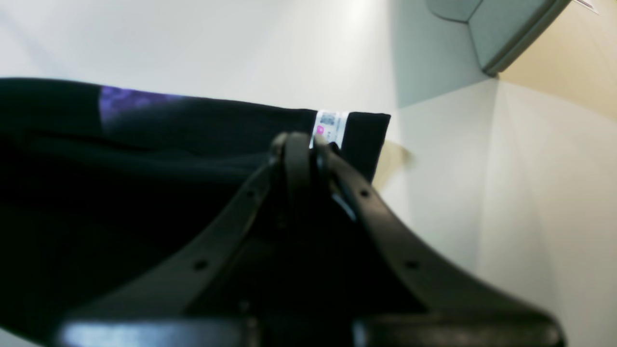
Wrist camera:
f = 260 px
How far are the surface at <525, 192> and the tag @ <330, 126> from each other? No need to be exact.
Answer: about 231 mm
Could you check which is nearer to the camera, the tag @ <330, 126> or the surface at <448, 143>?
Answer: the tag @ <330, 126>
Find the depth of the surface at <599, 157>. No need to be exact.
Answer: about 332 mm
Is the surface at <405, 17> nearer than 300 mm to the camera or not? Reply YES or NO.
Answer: NO
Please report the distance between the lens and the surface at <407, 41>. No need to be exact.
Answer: about 366 mm
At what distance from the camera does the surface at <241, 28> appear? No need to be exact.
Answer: about 330 mm
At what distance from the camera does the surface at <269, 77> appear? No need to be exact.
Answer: about 303 mm
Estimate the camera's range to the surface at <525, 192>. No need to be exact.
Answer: about 290 mm
